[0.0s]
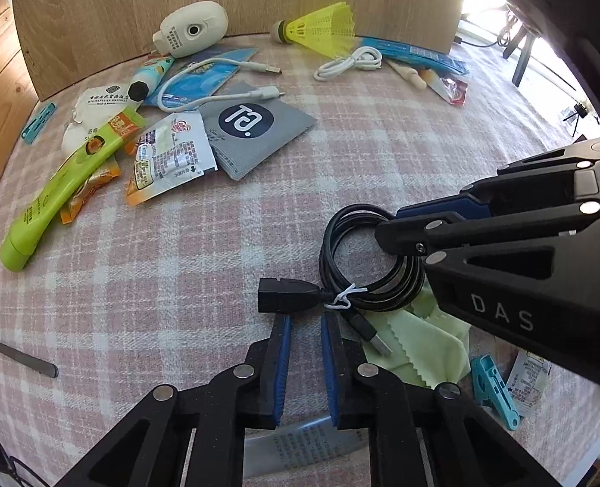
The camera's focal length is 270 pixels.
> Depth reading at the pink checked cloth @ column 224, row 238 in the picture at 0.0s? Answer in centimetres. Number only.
16.4
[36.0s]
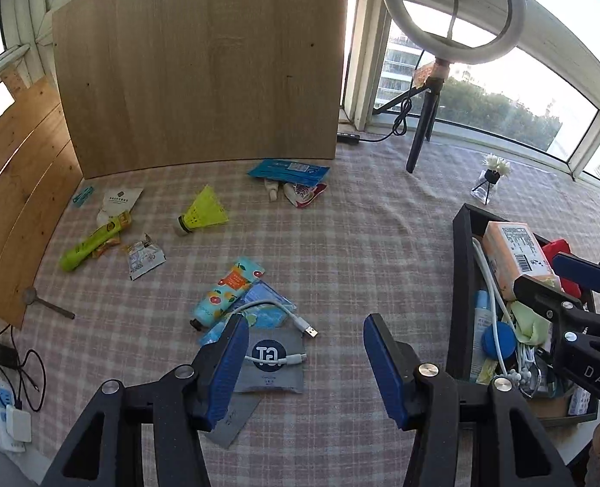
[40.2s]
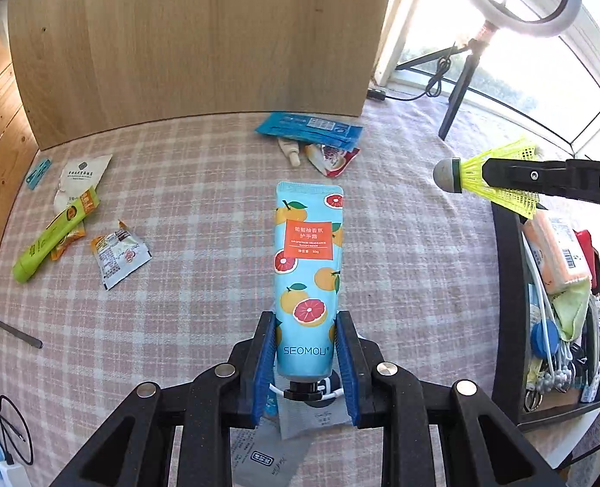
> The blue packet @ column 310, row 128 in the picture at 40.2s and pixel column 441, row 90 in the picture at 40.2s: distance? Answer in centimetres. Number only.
32.5
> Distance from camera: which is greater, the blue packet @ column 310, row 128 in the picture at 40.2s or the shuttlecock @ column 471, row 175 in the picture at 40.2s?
blue packet
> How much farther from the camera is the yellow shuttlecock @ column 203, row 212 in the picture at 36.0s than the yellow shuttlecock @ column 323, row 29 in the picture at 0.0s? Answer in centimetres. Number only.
13.5
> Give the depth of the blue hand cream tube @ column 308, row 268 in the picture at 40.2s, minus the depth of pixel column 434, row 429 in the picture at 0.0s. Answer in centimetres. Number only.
5.8
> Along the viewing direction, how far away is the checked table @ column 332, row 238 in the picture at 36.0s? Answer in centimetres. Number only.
36.7
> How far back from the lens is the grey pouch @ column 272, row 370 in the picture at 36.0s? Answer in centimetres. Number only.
26.3
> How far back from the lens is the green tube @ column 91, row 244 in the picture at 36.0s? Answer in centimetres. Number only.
32.7
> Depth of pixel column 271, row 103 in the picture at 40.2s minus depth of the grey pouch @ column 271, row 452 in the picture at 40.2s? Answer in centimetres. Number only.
17.3
